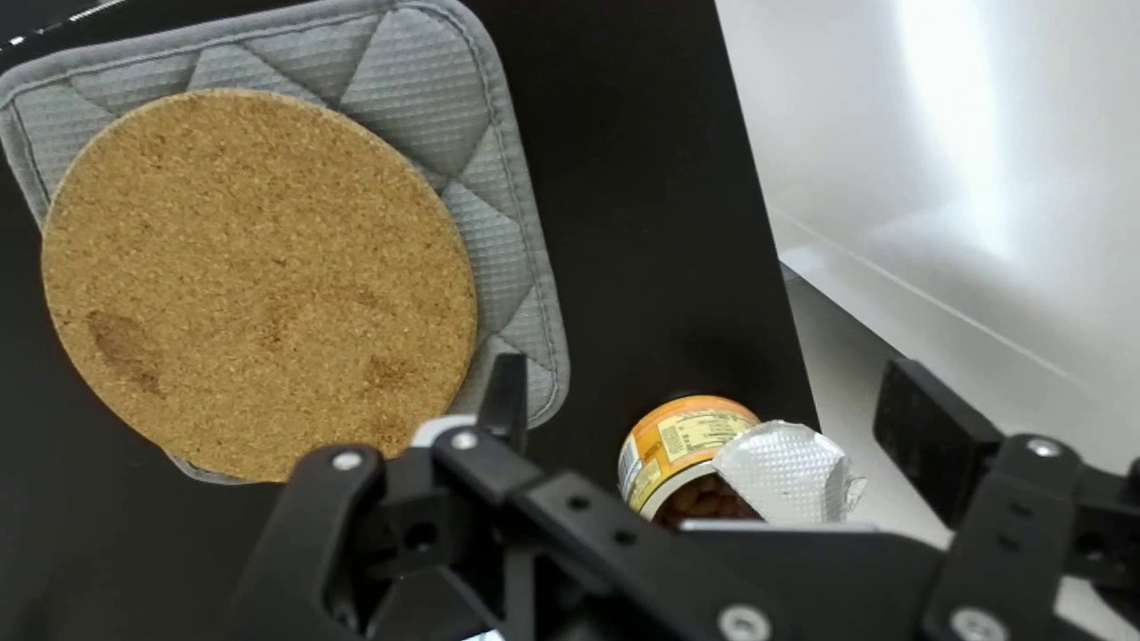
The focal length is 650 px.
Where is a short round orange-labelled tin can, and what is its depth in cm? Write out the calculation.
Position in the image: (686, 436)
Edge pixels: (620, 487), (736, 402)
Size in the image = √((736 - 620)² + (487 - 402)²) = 144 px
Real size ≈ 7.3 cm
Distance from the camera = focal length · real size / size in the image = 650 · 7.3 / 144 = 33.0 cm
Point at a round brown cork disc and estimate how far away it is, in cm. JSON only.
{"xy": [266, 286], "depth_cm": 28.2}
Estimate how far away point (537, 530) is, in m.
0.090
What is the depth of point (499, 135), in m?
0.274
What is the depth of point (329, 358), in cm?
29.6
